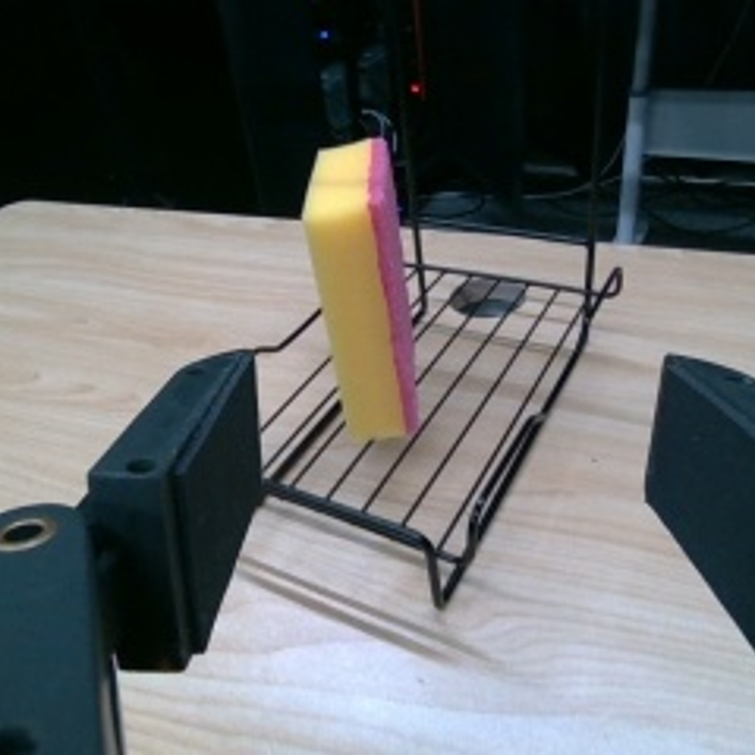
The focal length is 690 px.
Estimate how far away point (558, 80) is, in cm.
184.0
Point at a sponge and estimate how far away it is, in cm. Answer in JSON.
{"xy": [350, 212], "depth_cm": 23.7}
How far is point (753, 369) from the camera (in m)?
0.356
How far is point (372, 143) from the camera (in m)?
0.281
